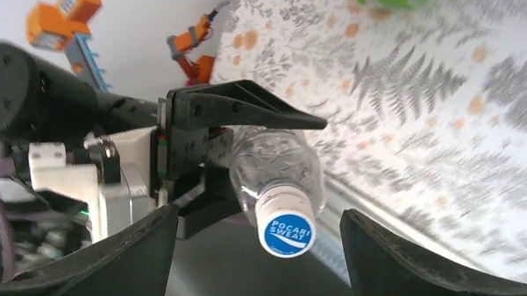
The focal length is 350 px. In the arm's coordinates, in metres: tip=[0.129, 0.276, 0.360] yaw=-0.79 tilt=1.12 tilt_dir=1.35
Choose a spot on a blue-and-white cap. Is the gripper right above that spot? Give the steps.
Blue-and-white cap: at (287, 228)
Going straight down, the gripper lands at: (495, 186)
Gap right in the picture ≈ -0.010 m
Gap up in the picture ≈ -0.011 m
Picture right, in the arm's axes = (cos(yaw), sin(yaw)) = (cos(-0.79), sin(-0.79)) = (0.704, -0.710)
Picture up, in the arm's axes = (-sin(yaw), cos(yaw)) = (0.710, 0.704)
Move = gap right * picture right + gap up * picture up = -0.010 * (0.704, -0.710) + (-0.011) * (0.710, 0.704) = (-0.015, -0.001) m
New position = tip + move = (0.129, 0.276) + (-0.015, -0.001) = (0.114, 0.275) m
Distance to move = sqrt((-0.015)^2 + (-0.001)^2) = 0.015 m
Lined up (within 0.02 m)? 0.015 < 0.02, so yes
